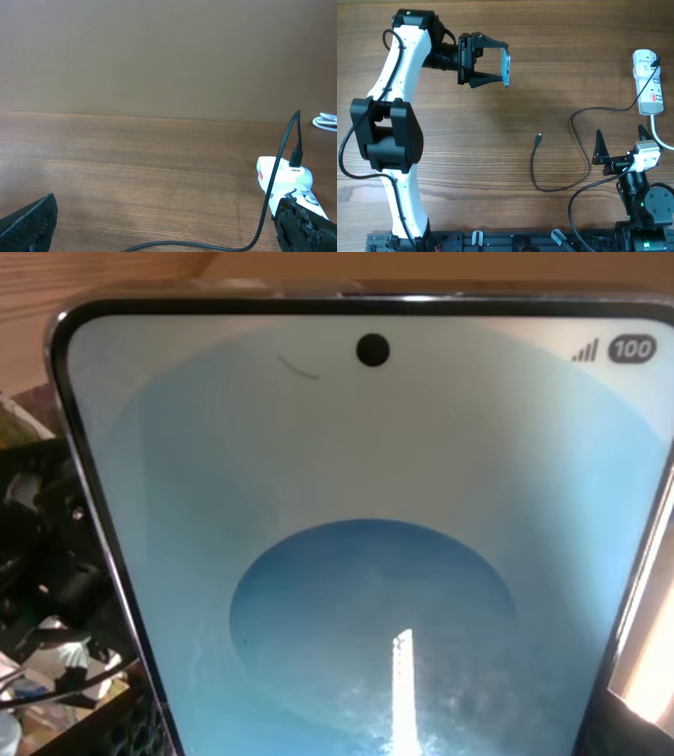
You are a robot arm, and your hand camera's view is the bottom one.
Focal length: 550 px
distance from camera to the phone at (374, 582)? (Unit: millimetres) Just the number.
Answer:
75
Tell me the distance from the viewpoint to the point at (240, 514). (Unit: millimetres) Just the number.
Answer:
72
Find the depth of the point at (222, 555). (Unit: millimetres) Just the number.
Answer:
75
The point at (240, 514) is how far from the phone at (374, 582)? (Unit: millimetres) Just the number.
Answer:
20
Does the point at (661, 377) sit beyond the 100 millimetres mark from the camera?
Answer:
no
What depth does the camera see the point at (61, 382) at? (Unit: millimetres) Just the number.
Answer:
65
